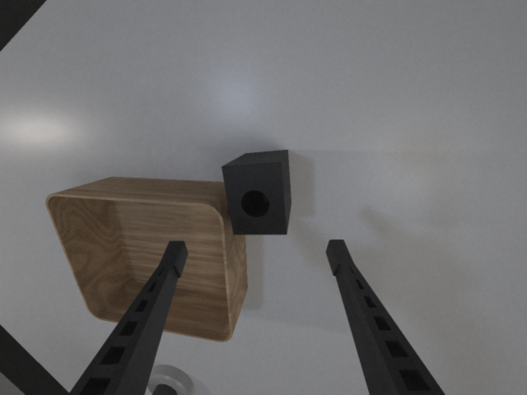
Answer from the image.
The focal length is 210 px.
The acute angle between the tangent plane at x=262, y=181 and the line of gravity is 90°.
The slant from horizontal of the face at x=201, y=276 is 0°.
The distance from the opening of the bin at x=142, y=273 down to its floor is 2.6 in.
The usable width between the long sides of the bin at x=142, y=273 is 6.7 in.
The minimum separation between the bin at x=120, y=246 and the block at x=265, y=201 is 0.4 in.
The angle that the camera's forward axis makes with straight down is 23°.
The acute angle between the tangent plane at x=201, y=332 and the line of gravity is 1°.
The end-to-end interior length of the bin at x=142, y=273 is 7.6 in.
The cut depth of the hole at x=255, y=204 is 1.4 in.
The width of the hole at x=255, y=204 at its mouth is 0.9 in.
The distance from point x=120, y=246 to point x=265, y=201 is 9.9 in.
